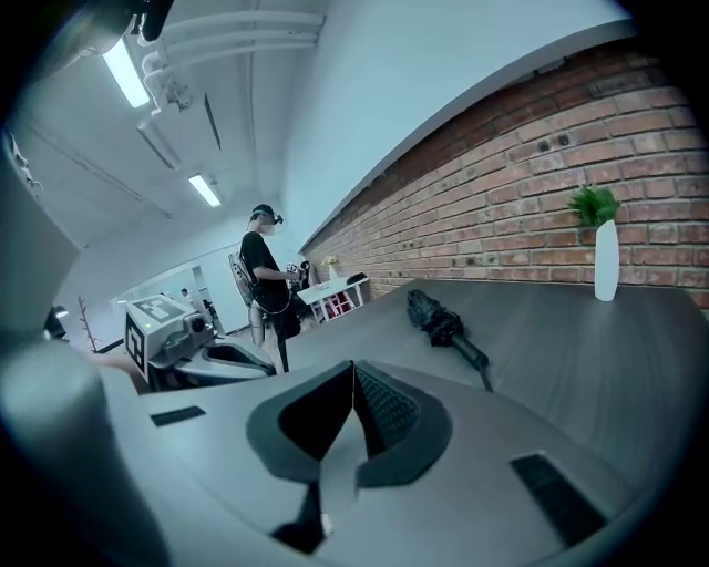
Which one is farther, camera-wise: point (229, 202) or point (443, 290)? point (229, 202)
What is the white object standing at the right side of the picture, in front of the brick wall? A vase with green leaves
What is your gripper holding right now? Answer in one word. Nothing
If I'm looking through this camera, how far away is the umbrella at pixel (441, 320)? 1.2 ft
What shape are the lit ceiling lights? They are long, narrow rectangles.
